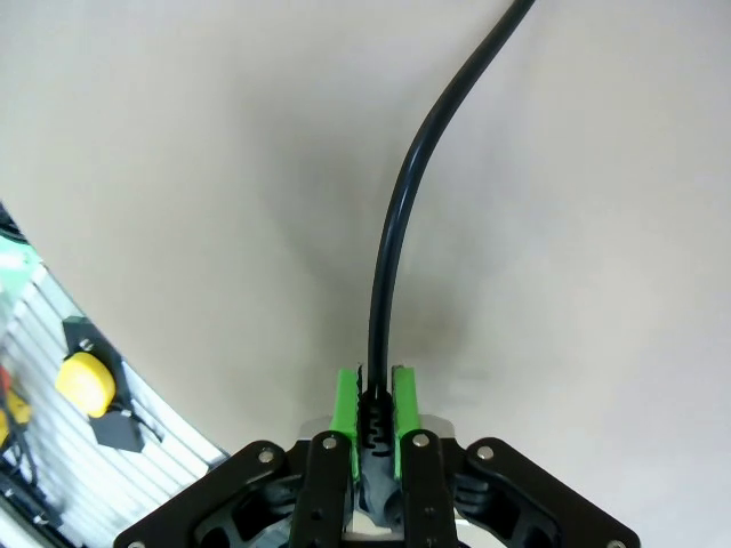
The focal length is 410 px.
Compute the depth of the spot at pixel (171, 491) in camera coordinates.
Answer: 39.7 centimeters.
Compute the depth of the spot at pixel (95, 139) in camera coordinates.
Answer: 14.3 centimeters.
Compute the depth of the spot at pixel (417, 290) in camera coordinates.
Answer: 16.5 centimeters.
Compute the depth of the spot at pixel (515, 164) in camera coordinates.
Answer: 14.7 centimeters.
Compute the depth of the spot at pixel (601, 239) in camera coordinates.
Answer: 15.6 centimeters.
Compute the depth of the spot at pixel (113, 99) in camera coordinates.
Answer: 13.7 centimeters.
